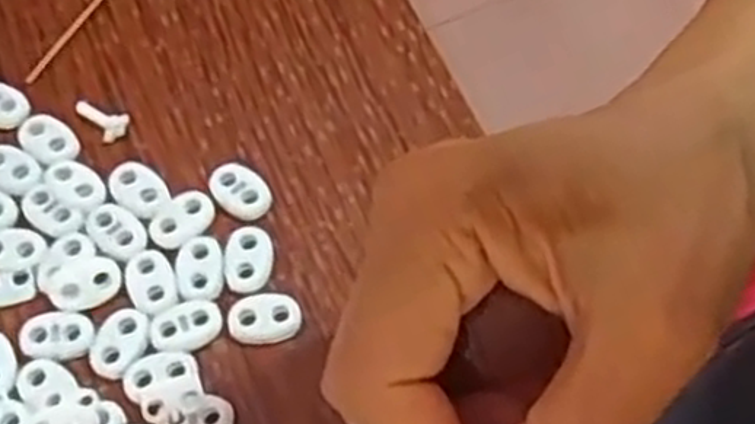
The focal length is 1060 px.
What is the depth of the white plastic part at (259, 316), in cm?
33.3
